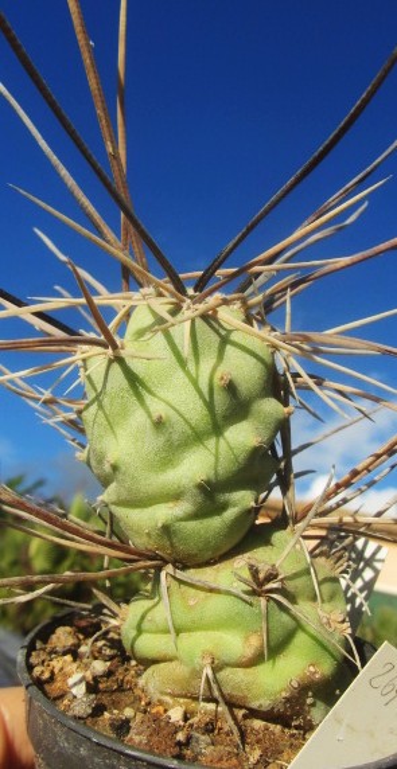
Ignore everything else; how wide is the upper cactus segment at pixel (182, 429)?
1) 6.1 centimetres
2) 3.5 centimetres
2

